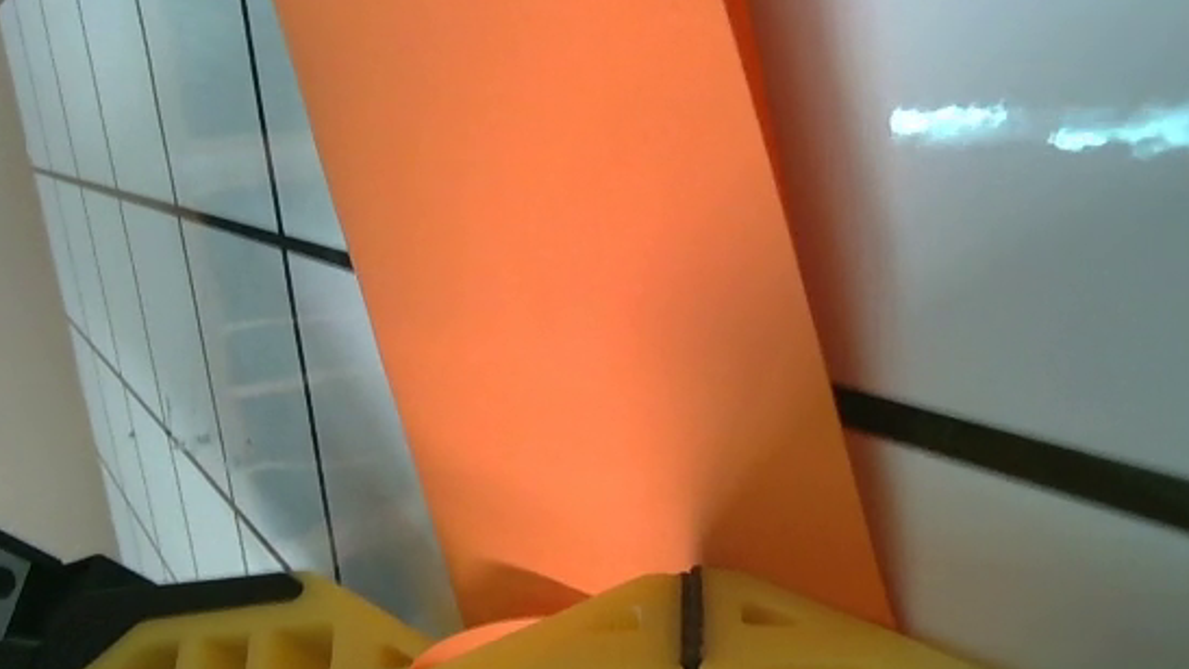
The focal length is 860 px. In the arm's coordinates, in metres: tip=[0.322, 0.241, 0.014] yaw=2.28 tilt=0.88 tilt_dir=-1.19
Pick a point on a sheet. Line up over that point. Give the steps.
Sheet: at (568, 250)
Spot straight below the gripper: (719, 605)
Gap right in the picture ≈ -0.022 m
Gap up in the picture ≈ 0.037 m
Picture right, in the arm's axes = (cos(yaw), sin(yaw)) = (cos(2.28), sin(2.28)) = (-0.651, 0.759)
Picture up, in the arm's axes = (-sin(yaw), cos(yaw)) = (-0.759, -0.651)
Move = gap right · picture right + gap up · picture up = -0.022 · (-0.651, 0.759) + 0.037 · (-0.759, -0.651) = (-0.014, -0.041) m
Goal = tip + move = (0.322, 0.241) + (-0.014, -0.041) = (0.308, 0.200) m
Distance to move = √((-0.014)² + (-0.041)²) = 0.043 m
Lined up already (within 0.02 m)? 0.043 ≥ 0.02, so no
